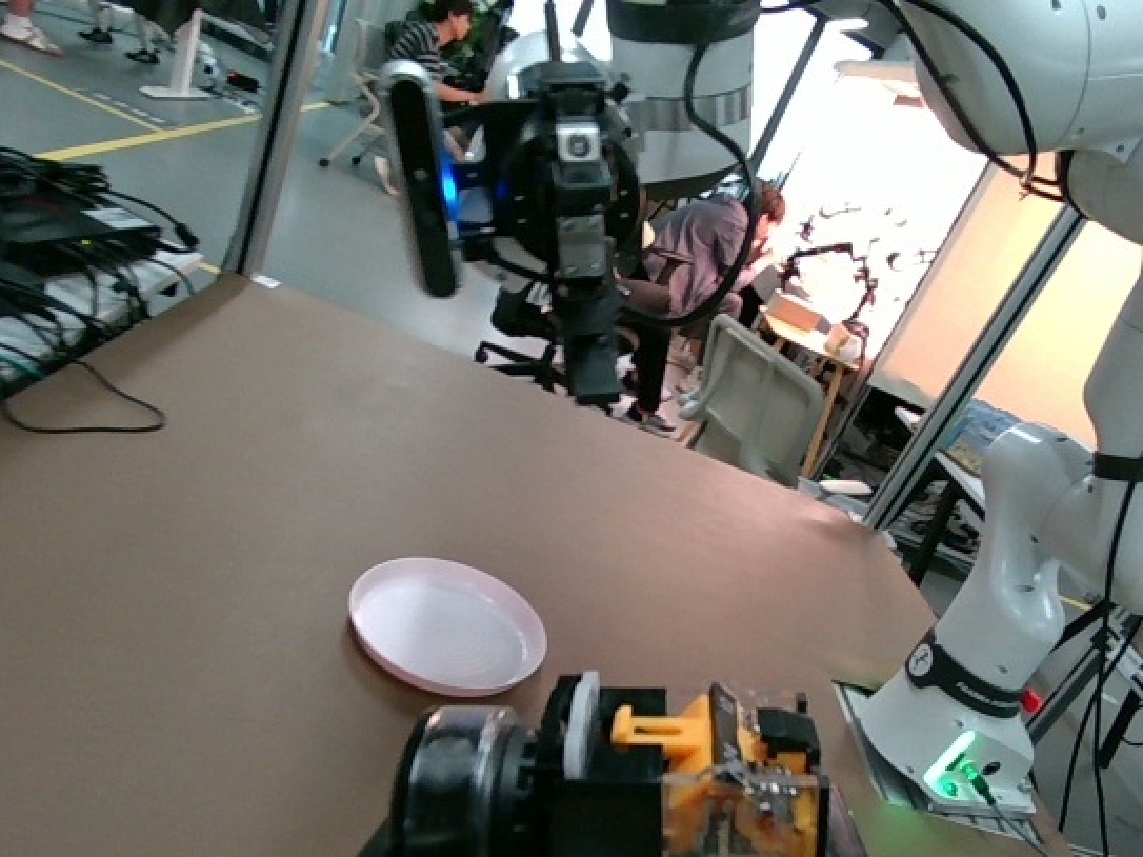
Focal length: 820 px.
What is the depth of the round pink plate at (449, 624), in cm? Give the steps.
Actual span ≈ 18.3 cm
Edges: (350, 596), (542, 660)
Span in the image = √((542 − 350)² + (660 − 596)²) = 202 px
Distance = focal length × actual span / span in the image = 820 × 18.3 / 202 = 74.3 cm
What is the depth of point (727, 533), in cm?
126.1
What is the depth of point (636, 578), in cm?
102.1
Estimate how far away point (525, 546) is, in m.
0.968
